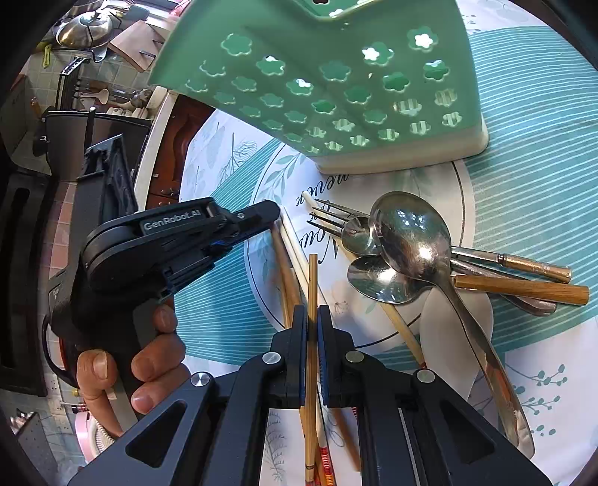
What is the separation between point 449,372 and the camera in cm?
9.0

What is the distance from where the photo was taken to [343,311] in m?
0.138

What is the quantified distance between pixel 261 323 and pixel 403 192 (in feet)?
0.487

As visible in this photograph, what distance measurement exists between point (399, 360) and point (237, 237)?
0.129m

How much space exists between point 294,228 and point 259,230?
2.7cm

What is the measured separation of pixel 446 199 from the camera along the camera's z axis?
10.4 centimetres

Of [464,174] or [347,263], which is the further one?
[347,263]

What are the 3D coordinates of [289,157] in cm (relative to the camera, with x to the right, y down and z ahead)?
(-1.5, -8.7, 18.6)

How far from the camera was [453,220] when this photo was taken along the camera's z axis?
0.331 ft

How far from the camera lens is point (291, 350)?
87 millimetres

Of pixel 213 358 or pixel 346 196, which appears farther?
pixel 213 358

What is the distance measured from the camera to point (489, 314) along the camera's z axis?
0.083 m

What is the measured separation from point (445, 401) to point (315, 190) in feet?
0.495

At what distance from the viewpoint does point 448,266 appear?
3.84 inches

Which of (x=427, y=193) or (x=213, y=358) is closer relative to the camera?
(x=427, y=193)

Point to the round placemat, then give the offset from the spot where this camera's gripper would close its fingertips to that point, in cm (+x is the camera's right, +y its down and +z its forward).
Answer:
[464,186], offset (8.3, -7.4, -3.2)

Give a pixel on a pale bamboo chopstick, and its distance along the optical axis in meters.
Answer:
(313, 276), 0.130 meters

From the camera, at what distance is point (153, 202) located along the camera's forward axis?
1.554ft

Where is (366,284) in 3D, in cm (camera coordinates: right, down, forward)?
(3.3, 1.5, 12.4)

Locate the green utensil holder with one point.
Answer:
(336,86)
